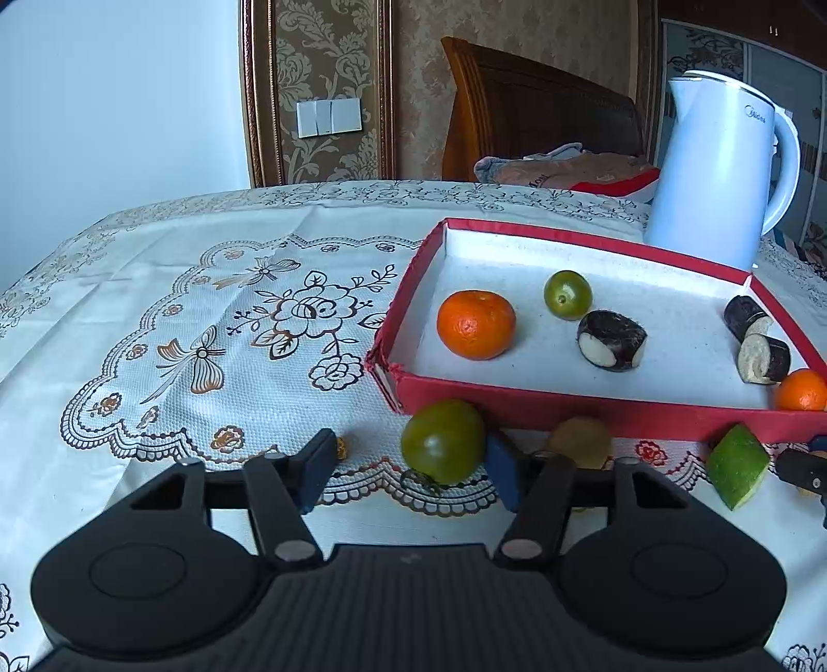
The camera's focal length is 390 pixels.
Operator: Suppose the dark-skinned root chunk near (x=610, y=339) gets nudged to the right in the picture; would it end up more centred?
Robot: No.
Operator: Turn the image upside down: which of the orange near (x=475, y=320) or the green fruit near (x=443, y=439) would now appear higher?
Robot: The green fruit.
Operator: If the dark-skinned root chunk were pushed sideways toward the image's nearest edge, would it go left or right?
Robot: Right.
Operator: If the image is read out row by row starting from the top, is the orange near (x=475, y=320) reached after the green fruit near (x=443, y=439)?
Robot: No.
